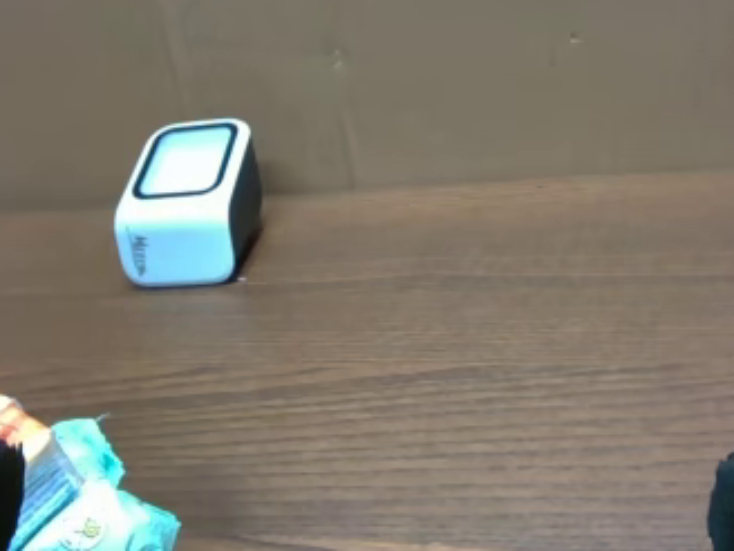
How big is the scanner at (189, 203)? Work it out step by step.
Physical size ≈ 10.6 cm
Endpoints: (119, 203), (260, 203)
Size in the image = 260 - 119 = 141 px
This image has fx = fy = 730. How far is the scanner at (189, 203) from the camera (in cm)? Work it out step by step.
Distance from the camera = focal length · physical size / size in the image = 730 · 10.6 / 141 = 54.9 cm
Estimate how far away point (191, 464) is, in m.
0.367
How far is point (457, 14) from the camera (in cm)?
57.0
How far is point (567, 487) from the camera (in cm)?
31.9
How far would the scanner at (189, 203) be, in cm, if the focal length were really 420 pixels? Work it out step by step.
Distance from the camera = focal length · physical size / size in the image = 420 · 10.6 / 141 = 31.6 cm
